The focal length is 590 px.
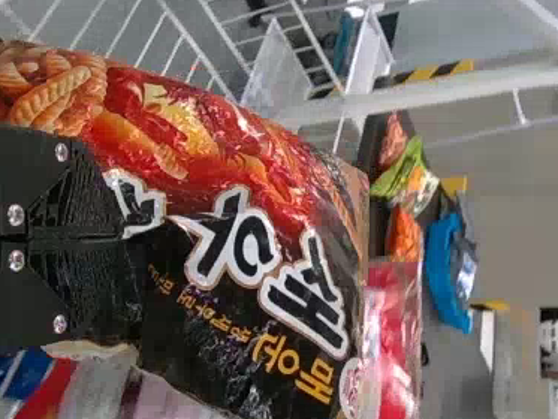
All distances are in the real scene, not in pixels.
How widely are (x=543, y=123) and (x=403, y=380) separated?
171.4 cm

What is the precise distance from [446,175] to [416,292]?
1623 millimetres

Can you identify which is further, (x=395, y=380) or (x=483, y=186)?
(x=483, y=186)

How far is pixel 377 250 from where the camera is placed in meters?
1.322

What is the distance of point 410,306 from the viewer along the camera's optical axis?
400 mm

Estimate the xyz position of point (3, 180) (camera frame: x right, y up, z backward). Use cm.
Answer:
(-5.8, 0.6, -12.9)

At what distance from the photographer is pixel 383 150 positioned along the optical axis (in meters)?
1.371

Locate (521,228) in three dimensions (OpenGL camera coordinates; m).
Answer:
(0.826, -0.064, -1.960)

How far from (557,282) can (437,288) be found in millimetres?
760

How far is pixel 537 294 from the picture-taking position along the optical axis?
2208 mm

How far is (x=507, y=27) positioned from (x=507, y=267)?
3.094 feet

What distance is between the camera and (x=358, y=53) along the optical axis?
208.6 centimetres

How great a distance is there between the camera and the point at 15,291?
132mm

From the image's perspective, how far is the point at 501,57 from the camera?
2.214 m

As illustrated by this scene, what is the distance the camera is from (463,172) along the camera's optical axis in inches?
76.09

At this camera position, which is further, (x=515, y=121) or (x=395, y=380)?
(x=515, y=121)

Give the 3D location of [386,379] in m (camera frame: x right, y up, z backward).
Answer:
(0.066, -0.105, -0.356)

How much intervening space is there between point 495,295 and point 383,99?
6.470 feet

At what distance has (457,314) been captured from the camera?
1.697 m

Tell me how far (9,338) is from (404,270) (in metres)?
0.323
